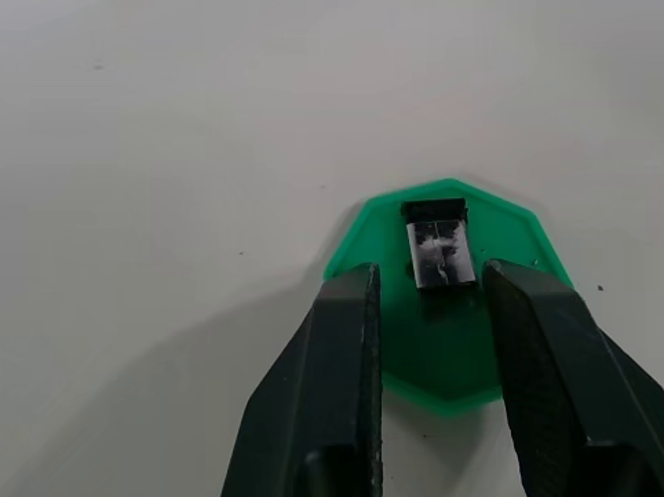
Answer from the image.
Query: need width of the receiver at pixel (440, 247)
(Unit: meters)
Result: About 0.012 m, judging by the image.
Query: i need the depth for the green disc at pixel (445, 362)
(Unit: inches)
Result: Estimated at 3.9 in.
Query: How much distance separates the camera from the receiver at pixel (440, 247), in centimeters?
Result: Close to 10.7 cm.
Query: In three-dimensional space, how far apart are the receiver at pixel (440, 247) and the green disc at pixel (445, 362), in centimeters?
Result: About 2.2 cm.
